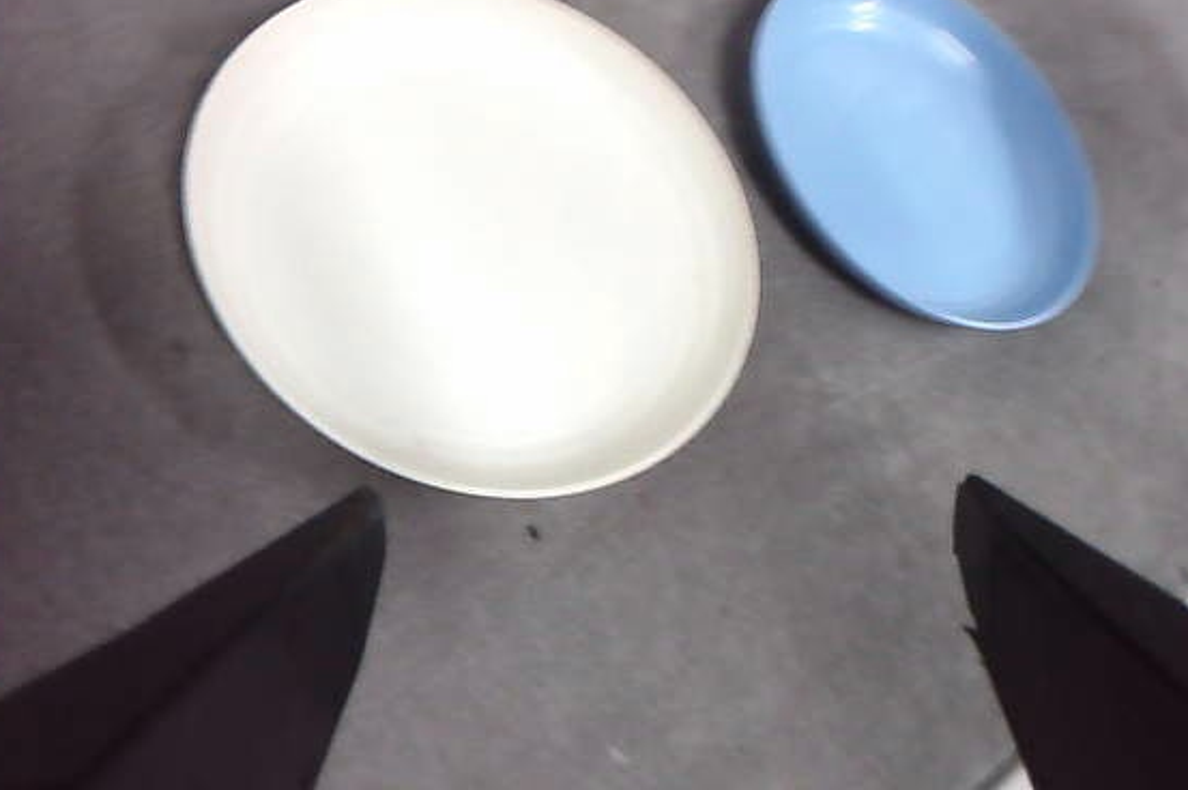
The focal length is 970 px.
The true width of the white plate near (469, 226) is 7.9 in.
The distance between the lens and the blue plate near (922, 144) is 19.7 in.
